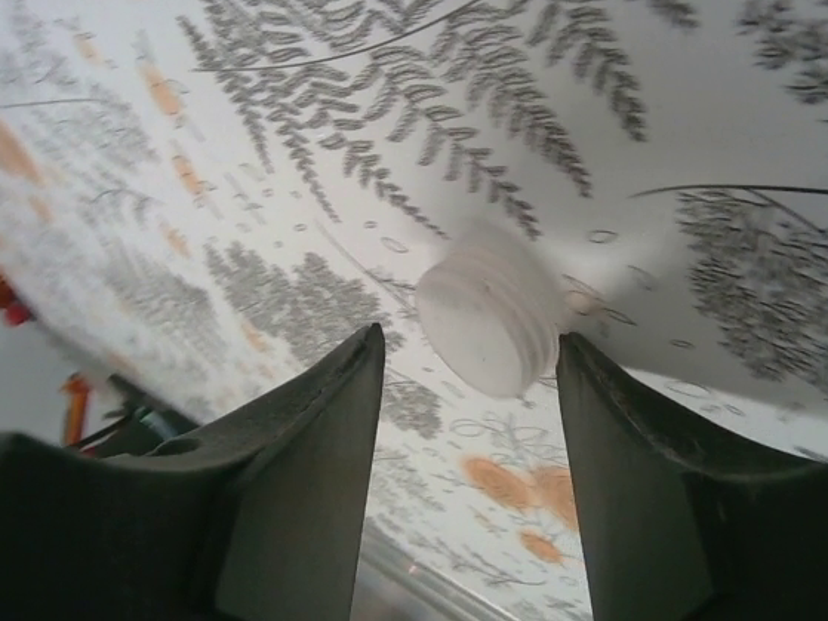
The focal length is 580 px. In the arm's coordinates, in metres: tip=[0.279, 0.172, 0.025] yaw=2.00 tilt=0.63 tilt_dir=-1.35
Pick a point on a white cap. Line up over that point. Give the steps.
White cap: pixel (486, 310)
Spot straight below the gripper: (480, 330)
Error right in the picture ≈ 0.002 m
Error up in the picture ≈ 0.008 m
Picture right, in the arm's axes = (cos(yaw), sin(yaw)) = (cos(2.00), sin(2.00)) = (-0.416, 0.909)
Picture up, in the arm's axes = (-sin(yaw), cos(yaw)) = (-0.909, -0.416)
Move = error right * picture right + error up * picture up = 0.002 * (-0.416, 0.909) + 0.008 * (-0.909, -0.416) = (-0.008, -0.002) m
Target = tip + move = (0.279, 0.172) + (-0.008, -0.002) = (0.271, 0.170) m
Distance to move = sqrt((-0.008)^2 + (-0.002)^2) = 0.008 m
Already lined up (within 0.02 m)? 0.008 < 0.02, so yes
